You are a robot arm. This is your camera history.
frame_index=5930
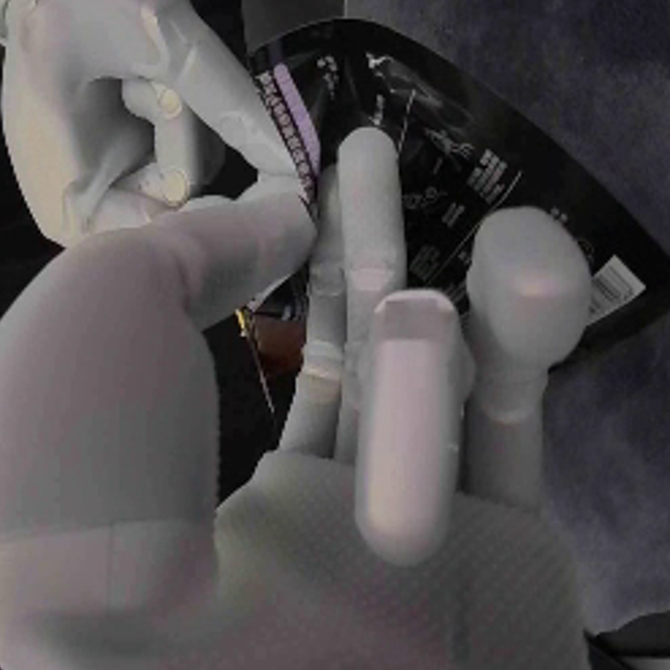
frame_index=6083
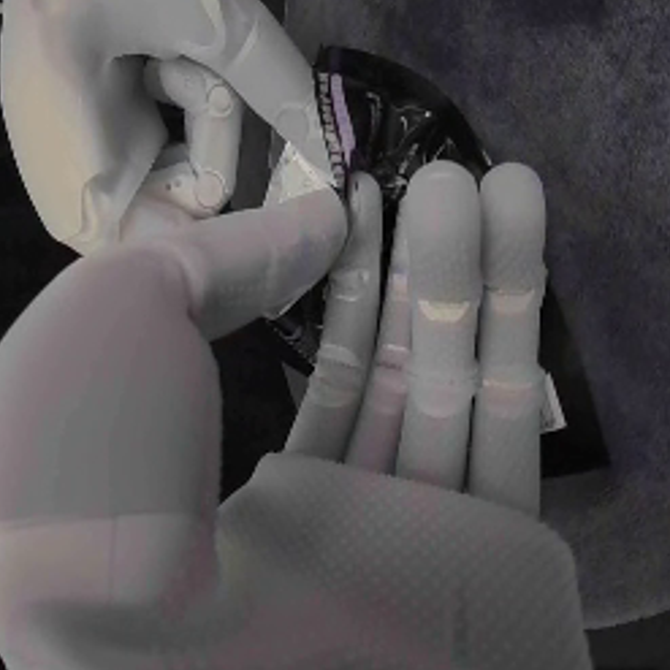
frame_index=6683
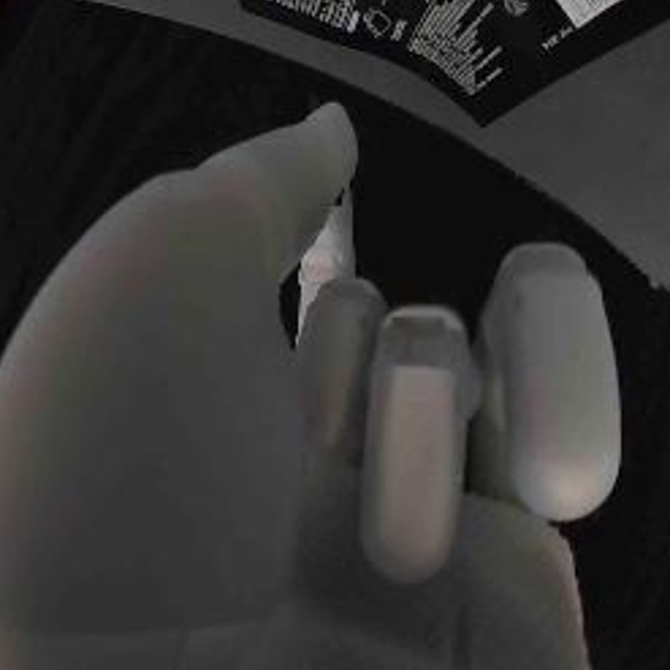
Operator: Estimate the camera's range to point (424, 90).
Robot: 21.3 centimetres
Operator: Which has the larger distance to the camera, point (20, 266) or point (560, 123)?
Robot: Point (20, 266)
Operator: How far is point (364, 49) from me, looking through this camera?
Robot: 18.6 centimetres
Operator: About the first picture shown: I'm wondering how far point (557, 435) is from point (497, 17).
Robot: 14.2 centimetres
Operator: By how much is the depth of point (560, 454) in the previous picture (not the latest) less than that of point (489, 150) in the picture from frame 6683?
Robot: 11.6 centimetres
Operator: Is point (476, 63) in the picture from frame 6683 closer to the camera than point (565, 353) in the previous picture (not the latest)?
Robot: No
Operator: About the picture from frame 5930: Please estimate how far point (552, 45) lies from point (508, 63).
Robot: 2.2 centimetres
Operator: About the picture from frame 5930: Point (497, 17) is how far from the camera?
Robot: 11.7 centimetres
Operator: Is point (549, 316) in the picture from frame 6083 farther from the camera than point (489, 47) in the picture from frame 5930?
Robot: No
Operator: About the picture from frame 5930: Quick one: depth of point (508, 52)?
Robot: 12.0 centimetres
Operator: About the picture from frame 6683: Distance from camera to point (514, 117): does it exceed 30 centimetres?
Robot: No
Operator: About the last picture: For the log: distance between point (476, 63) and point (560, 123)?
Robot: 5.3 centimetres
